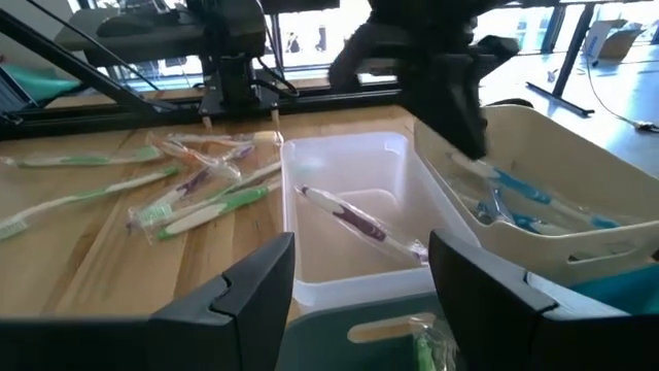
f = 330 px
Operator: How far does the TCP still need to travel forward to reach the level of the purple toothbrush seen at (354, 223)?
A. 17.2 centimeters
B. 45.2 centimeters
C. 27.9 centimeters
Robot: A
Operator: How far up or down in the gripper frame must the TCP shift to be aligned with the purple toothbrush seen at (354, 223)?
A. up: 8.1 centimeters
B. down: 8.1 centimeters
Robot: B
